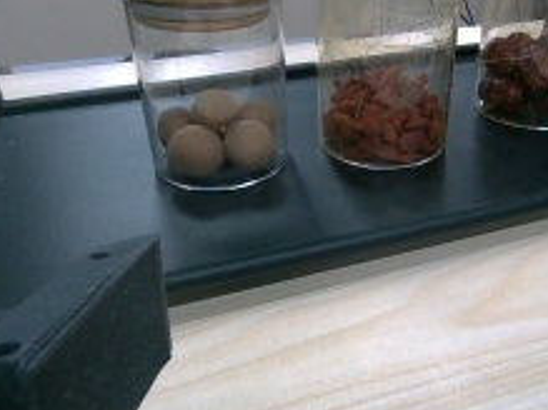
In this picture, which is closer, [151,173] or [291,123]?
[151,173]

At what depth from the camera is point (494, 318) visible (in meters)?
0.18

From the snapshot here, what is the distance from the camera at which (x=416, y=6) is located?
21.6 centimetres

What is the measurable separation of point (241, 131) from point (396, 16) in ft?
0.26

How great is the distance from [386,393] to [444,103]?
145 millimetres

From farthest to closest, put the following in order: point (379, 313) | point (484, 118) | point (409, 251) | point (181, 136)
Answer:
point (484, 118) → point (181, 136) → point (409, 251) → point (379, 313)

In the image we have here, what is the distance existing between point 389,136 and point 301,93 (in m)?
0.11

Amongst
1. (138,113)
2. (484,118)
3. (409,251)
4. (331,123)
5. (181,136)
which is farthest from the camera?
(138,113)

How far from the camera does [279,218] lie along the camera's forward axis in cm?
22.6

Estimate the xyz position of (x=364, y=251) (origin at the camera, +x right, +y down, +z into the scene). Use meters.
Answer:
(0.034, 0.017, 0.199)

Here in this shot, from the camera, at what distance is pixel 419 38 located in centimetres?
22.2

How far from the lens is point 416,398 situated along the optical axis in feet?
0.50

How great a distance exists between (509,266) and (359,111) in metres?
0.10

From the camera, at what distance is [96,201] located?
0.25m

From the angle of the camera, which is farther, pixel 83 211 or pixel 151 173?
pixel 151 173

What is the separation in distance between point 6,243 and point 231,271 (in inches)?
3.66

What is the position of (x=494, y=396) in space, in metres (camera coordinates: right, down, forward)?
(0.064, 0.056, 0.150)

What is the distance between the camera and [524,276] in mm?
193

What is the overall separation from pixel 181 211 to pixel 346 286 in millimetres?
79

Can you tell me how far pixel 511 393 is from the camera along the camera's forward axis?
15.0 centimetres

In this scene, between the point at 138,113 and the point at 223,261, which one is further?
the point at 138,113

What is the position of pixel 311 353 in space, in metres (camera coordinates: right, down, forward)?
(0.012, 0.047, 0.172)

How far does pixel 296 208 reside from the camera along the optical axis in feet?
0.76
